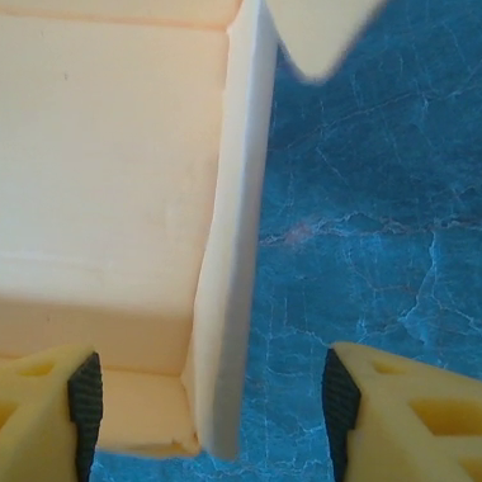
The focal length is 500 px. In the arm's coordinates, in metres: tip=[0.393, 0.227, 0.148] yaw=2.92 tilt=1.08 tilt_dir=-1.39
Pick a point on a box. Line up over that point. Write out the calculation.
Box: pixel (36, 58)
Where the gripper would land: (222, 367)
Gap right in the image ≈ -0.043 m
Gap up in the image ≈ 0.082 m
Image right, in the arm's axes = (cos(yaw), sin(yaw)) = (cos(2.92), sin(2.92)) = (-0.976, 0.220)
Image up, in the arm's axes = (-sin(yaw), cos(yaw)) = (-0.220, -0.976)
Move = gap right · image right + gap up · image up = -0.043 · (-0.976, 0.220) + 0.082 · (-0.220, -0.976) = (0.024, -0.089) m
New position = tip + move = (0.393, 0.227) + (0.024, -0.089) = (0.417, 0.138) m
Length of the move = √(0.024² + (-0.089)²) = 0.092 m
Lined up before moving (within 0.02 m)? 0.092 ≥ 0.02, so no
